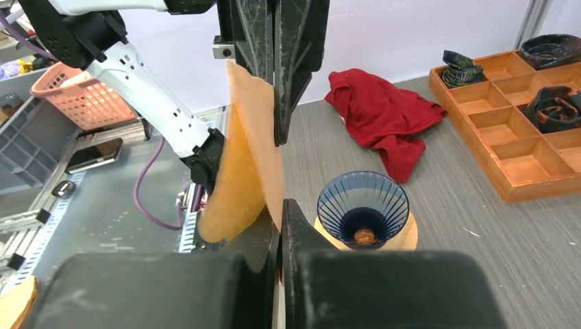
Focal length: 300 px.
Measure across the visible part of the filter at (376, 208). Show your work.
Physical span ≈ 9.6 cm
Edge pixels: (317, 208), (408, 208)
Span in pixels = 408 - 317 = 91 px
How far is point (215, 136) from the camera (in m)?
0.531
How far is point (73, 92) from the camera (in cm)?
81.5
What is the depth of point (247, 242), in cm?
8.7
